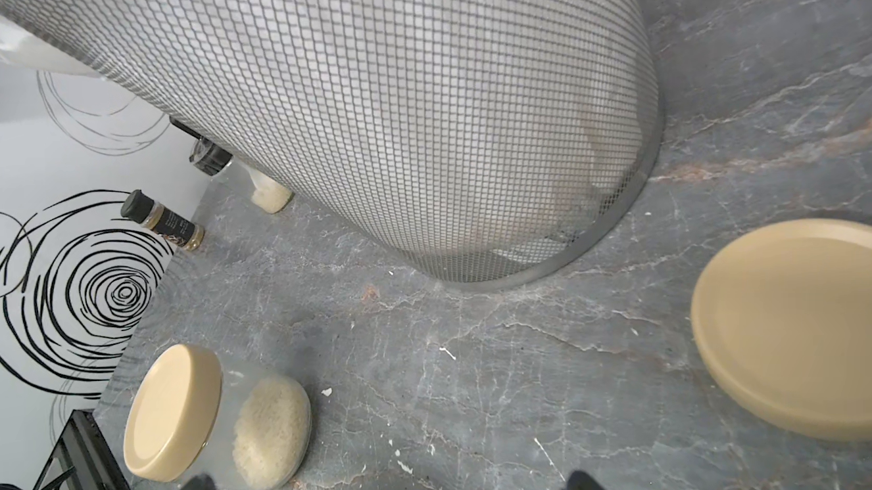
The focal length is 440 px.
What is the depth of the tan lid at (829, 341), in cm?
16.7
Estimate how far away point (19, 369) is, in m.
0.653
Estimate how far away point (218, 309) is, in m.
0.543
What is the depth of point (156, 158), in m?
0.754
